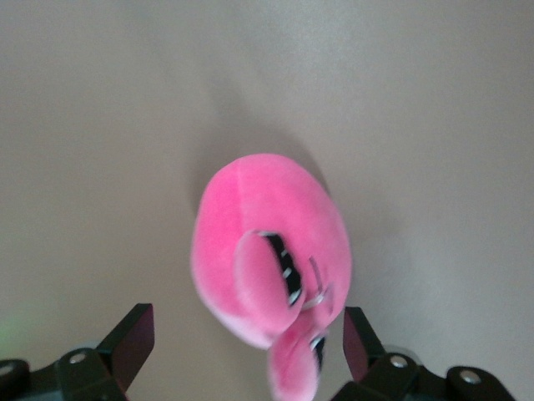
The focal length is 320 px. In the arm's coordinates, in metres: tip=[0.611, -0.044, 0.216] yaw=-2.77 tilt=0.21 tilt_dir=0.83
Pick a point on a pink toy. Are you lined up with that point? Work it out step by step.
Pink toy: pixel (271, 262)
Where the gripper would land: (257, 307)
Gap right in the image ≈ 0.006 m
Gap up in the image ≈ 0.022 m
Image right, in the arm's axes = (cos(yaw), sin(yaw)) = (cos(-2.77), sin(-2.77)) = (-0.932, -0.363)
Image up, in the arm's axes = (-sin(yaw), cos(yaw)) = (0.363, -0.932)
Move = gap right · image right + gap up · image up = 0.006 · (-0.932, -0.363) + 0.022 · (0.363, -0.932) = (0.002, -0.023) m
New position = tip + move = (0.611, -0.044) + (0.002, -0.023) = (0.613, -0.067) m
Distance to move = √(0.002² + (-0.023)²) = 0.023 m
Lined up (within 0.02 m)? 0.023 ≥ 0.02, so no
